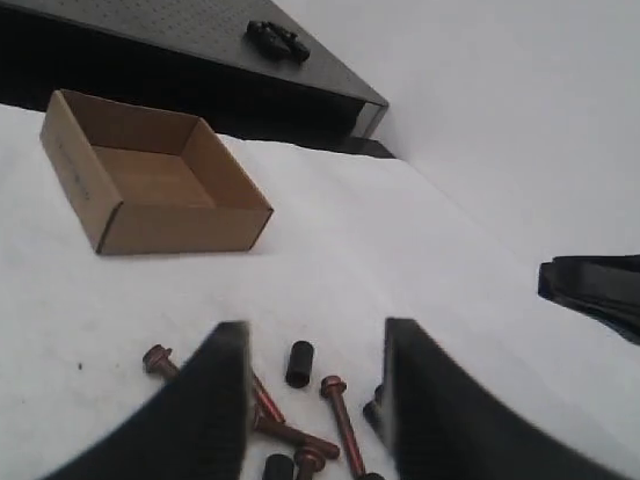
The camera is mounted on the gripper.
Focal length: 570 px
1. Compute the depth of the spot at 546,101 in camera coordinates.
The spot at 546,101 is at a depth of 77.8 cm.
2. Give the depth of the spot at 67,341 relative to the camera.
The camera sees the spot at 67,341 at a depth of 35.2 cm.
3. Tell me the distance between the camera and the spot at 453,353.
The spot at 453,353 lies at roughly 56.2 cm from the camera.
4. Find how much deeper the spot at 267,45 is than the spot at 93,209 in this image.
Compared with the spot at 93,209, the spot at 267,45 is farther from the lens by 43.4 cm.
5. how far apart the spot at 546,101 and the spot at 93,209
The estimated distance from the spot at 93,209 to the spot at 546,101 is 61.7 cm.
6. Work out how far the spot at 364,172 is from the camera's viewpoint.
Seen from the camera, the spot at 364,172 lies at a depth of 81.6 cm.
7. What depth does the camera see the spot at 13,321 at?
The spot at 13,321 sits 34.4 cm from the camera.
